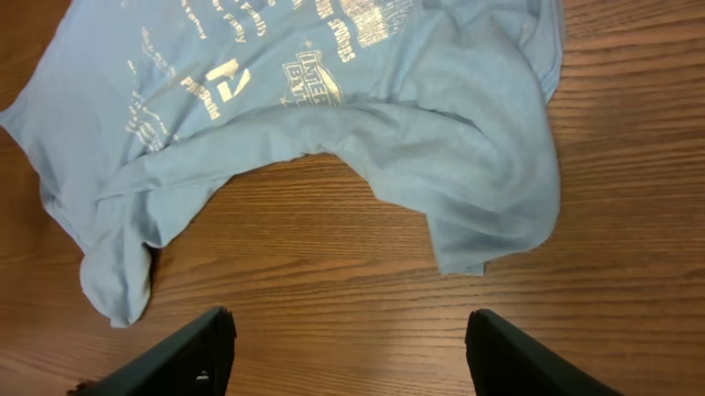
Q: How much more must the gripper move forward for its fingers to be level with the T-shirt @ (187, 91)? I need it in centimetres. Leave out the unit.
A: 31.4
Q: What is the two-direction offset between the gripper axis and the T-shirt @ (187, 91)? I need it in centimetres. Leave out the unit. Count right and up as positive.
A: [-17.3, 1.6]
